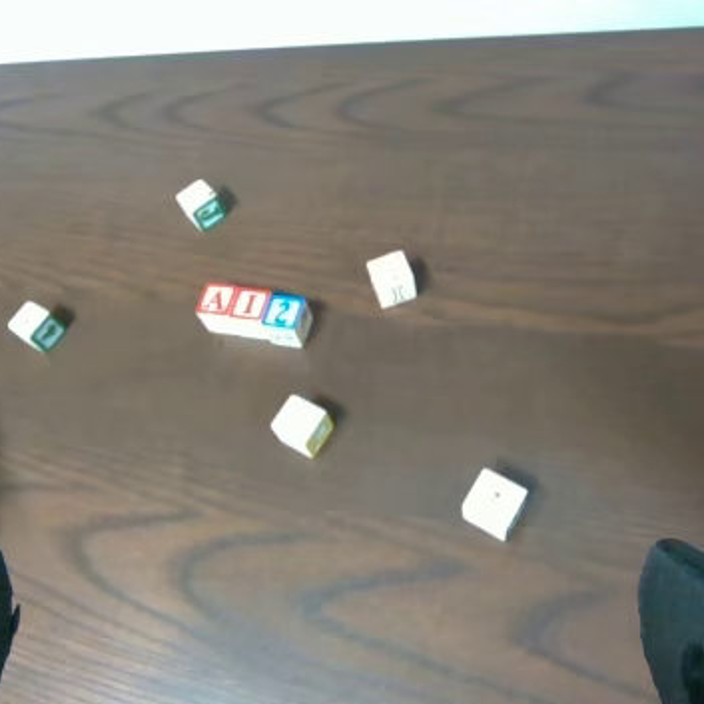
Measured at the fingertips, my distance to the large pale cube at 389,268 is 43.6 centimetres.
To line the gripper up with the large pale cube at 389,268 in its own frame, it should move 5.6 centimetres to the right and 7.9 centimetres down.
